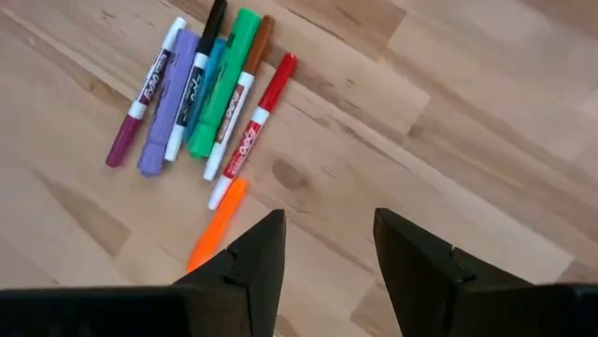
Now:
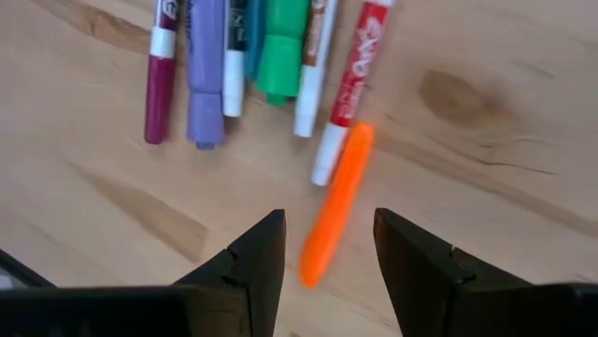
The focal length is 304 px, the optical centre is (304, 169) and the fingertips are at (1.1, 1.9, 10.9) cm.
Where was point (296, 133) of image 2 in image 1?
[204, 177]
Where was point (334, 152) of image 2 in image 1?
[222, 191]
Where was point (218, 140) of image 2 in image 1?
[155, 172]
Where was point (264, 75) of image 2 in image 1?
[193, 142]
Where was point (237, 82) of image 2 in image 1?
[177, 142]
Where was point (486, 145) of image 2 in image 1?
[300, 201]
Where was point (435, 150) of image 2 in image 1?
[276, 200]
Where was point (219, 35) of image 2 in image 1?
[173, 115]
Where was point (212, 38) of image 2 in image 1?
[169, 116]
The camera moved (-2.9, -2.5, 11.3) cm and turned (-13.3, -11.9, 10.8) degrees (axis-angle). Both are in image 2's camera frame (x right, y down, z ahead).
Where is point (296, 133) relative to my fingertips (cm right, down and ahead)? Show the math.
In image 1: (204, 177)
Lens distortion: small, but there's too little parallax to triangulate reliably
Depth by eye ≈ 13.9 cm
Right of the camera = (x - centre x) × depth / focal length = (296 - 304) × 13.9 / 304 = -0.4 cm
Down from the camera = (y - centre y) × depth / focal length = (133 - 169) × 13.9 / 304 = -1.6 cm
From the fingertips = (right, down, depth) - fingertips = (-0.4, -1.6, 13.9) - (1.1, 1.9, 10.9) = (-1.5, -3.5, 3.0) cm
Between the fingers? no
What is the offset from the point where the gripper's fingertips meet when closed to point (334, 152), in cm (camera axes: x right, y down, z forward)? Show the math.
In image 1: (222, 191)
Lens distortion: small
Without the rotation = (222, 191) rotated by (13.3, 11.9, -10.8) degrees = (285, 129)
Shift in x = 285 - 334 = -49 px
Pixels from centre = 285 - 304 = -19 px
Depth = (focal length × move right - pixels from centre × move ahead) / shift = (304 × (-2.9) - (-19) × 11.3) / (-49) = (-881.6 - (-214.7)) / (-49) = -666.9 / (-49) = 13.6 cm
Right of the camera = (x - centre x) × depth / focal length = (334 - 304) × 13.6 / 304 = 1.3 cm
Down from the camera = (y - centre y) × depth / focal length = (152 - 169) × 13.6 / 304 = -0.8 cm
From the fingertips = (right, down, depth) - fingertips = (1.3, -0.8, 13.6) - (1.1, 1.9, 10.9) = (0.2, -2.7, 2.7) cm
Between the fingers? no
